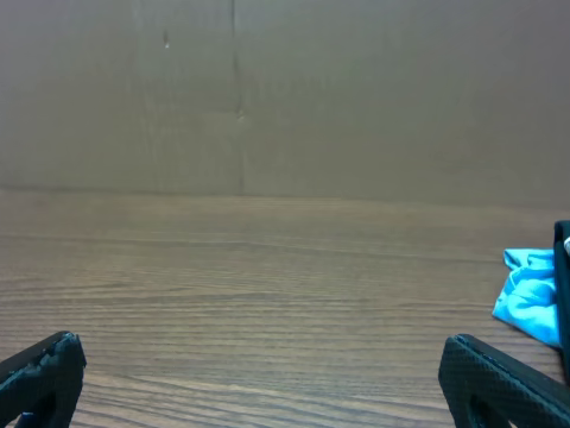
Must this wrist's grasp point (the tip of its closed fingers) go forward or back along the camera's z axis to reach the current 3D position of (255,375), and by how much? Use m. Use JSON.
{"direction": "forward", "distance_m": 0.220}

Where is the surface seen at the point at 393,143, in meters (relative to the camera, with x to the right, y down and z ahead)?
(0.161, -0.106, 0.586)

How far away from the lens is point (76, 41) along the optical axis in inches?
21.81

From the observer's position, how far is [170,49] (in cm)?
55.1

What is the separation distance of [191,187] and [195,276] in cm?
24.4

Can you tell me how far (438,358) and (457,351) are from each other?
10.90 inches

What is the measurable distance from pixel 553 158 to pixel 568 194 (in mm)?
65

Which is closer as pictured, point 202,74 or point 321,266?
point 321,266

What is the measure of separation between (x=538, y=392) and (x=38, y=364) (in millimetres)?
92

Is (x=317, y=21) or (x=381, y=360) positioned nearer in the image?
(x=381, y=360)

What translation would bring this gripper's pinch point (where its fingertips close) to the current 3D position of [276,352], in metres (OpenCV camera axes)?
(-0.002, 0.087, 0.244)

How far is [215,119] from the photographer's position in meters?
0.592

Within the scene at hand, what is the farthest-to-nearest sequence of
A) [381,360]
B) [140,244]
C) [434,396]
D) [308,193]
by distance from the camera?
[308,193] → [140,244] → [381,360] → [434,396]

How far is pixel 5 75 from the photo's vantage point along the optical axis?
0.585 m

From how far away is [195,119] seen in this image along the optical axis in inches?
23.39

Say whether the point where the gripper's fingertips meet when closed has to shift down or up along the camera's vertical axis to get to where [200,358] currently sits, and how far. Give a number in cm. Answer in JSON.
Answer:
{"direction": "down", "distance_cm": 9.1}

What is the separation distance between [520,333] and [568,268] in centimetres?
7.3

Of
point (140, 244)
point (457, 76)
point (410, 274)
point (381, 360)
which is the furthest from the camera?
point (457, 76)

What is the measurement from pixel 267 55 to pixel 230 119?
0.109 metres

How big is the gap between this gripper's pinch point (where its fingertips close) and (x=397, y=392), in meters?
0.251

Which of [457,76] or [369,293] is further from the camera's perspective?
[457,76]

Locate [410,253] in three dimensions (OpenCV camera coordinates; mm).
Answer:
(154, 49, 486)

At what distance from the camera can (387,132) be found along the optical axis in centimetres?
58.0

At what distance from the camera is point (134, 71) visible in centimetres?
56.8

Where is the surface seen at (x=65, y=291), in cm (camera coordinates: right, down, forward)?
(-24.2, 8.6, 41.0)

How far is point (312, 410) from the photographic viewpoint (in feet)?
0.943

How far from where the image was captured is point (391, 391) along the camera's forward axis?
1.000ft
